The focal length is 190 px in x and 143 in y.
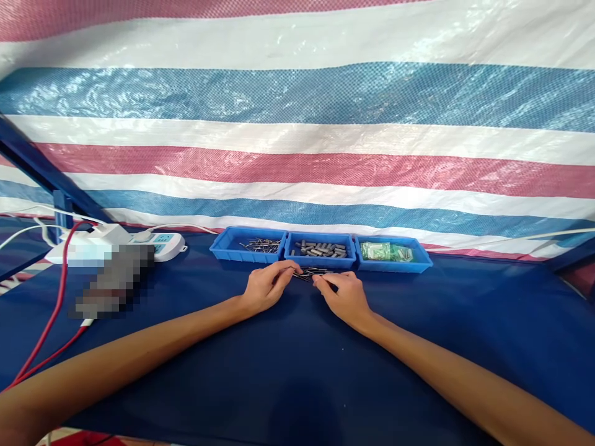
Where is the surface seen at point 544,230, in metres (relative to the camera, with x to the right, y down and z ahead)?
(0.520, 0.020, 0.375)

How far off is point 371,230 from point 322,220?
0.12m

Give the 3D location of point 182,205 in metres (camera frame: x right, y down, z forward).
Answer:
(-0.255, -0.052, 0.448)

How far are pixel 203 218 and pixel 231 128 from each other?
292 millimetres

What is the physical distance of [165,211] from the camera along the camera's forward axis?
479 millimetres

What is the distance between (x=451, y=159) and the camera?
0.972ft

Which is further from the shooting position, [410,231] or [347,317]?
[410,231]

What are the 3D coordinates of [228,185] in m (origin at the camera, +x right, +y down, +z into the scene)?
(-0.130, -0.093, 0.376)

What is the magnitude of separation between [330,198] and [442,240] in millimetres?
303

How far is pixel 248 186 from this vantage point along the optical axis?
38.3 cm

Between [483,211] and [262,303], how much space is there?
0.46 meters

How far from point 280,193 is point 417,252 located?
34.7 centimetres

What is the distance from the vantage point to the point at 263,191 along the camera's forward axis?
0.39 metres

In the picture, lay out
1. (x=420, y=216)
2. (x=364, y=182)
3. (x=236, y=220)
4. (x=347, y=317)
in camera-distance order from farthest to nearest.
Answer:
(x=236, y=220) > (x=420, y=216) > (x=364, y=182) > (x=347, y=317)

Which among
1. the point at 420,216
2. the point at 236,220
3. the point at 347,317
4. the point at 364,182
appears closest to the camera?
the point at 347,317

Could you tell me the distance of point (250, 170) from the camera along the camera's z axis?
1.112 ft

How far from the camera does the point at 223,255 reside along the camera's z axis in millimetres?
428

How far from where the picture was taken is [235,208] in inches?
17.58

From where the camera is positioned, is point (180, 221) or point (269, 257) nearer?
point (269, 257)

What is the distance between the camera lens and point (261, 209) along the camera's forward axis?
1.435 ft

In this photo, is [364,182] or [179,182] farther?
[179,182]

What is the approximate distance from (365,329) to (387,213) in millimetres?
276

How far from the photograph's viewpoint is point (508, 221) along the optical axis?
1.212 ft
